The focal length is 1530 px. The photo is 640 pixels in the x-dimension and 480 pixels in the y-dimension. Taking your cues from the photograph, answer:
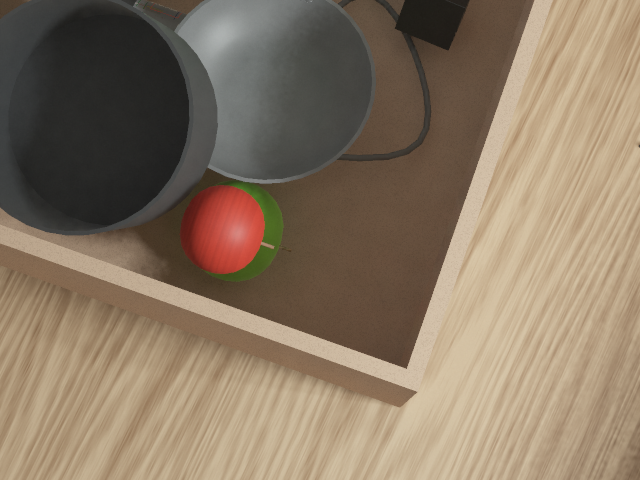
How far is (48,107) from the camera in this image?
3.817 ft

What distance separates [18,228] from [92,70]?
165 mm

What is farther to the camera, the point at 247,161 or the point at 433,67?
the point at 433,67

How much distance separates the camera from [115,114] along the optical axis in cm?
115.7

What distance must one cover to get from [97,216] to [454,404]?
321 mm

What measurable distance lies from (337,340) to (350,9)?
0.276 m

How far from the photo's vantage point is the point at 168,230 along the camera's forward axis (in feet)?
4.087

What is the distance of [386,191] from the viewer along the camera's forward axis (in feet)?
4.105

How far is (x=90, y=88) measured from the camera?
1.159 meters

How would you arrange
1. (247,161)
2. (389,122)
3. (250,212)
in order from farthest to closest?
(389,122) > (247,161) > (250,212)

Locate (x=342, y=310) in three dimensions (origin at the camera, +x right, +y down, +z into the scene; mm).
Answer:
(18, 57, 1236)

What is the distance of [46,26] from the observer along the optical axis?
1.138 meters

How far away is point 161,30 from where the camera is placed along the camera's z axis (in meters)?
1.057

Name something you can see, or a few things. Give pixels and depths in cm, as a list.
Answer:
- bowl (282, 84): 121.0 cm

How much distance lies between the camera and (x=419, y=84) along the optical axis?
4.151 ft

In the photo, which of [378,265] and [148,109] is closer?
[148,109]

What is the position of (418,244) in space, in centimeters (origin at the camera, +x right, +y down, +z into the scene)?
(8.0, 0.4, 124.4)

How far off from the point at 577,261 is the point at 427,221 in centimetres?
12.6
